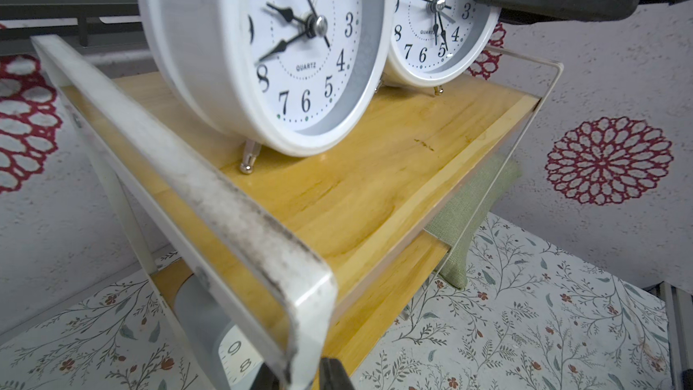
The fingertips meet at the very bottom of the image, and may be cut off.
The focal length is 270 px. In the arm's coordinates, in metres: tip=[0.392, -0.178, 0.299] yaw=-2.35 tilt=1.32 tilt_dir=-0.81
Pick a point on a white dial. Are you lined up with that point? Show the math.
White dial: at (444, 25)
Where the gripper would land, going straight down: (308, 372)
Gap right in the image ≈ 0.086 m
Gap up in the image ≈ 0.175 m
Image right, in the arm's axes = (cos(yaw), sin(yaw)) = (cos(-2.35), sin(-2.35)) = (-0.703, -0.711)
Image up, in the arm's axes = (-sin(yaw), cos(yaw)) = (0.711, -0.703)
Move = gap right × image right + gap up × image up = 0.086 × (-0.703, -0.711) + 0.175 × (0.711, -0.703) = (0.064, -0.184) m
Target = tip + move = (0.392, -0.178) + (0.064, -0.184) = (0.456, -0.362) m
Length of the move = √(0.064² + (-0.184)²) = 0.195 m
Lined up (within 0.02 m)? 0.195 ≥ 0.02, so no
